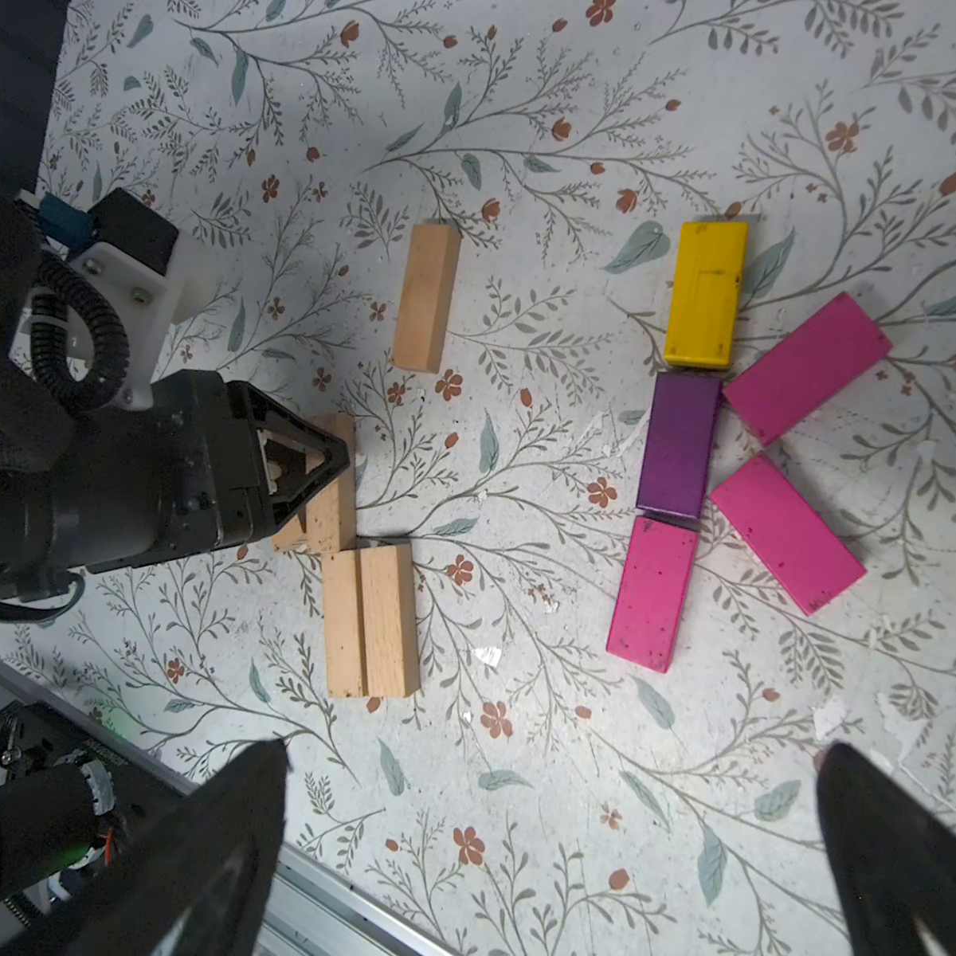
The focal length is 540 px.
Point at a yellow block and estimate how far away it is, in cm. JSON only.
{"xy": [706, 292], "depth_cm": 23.9}
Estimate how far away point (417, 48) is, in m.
0.33
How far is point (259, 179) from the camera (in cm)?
37.0
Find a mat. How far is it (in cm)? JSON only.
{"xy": [558, 123], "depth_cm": 28.8}
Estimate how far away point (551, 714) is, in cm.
26.9
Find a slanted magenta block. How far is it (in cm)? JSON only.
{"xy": [809, 368], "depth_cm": 22.3}
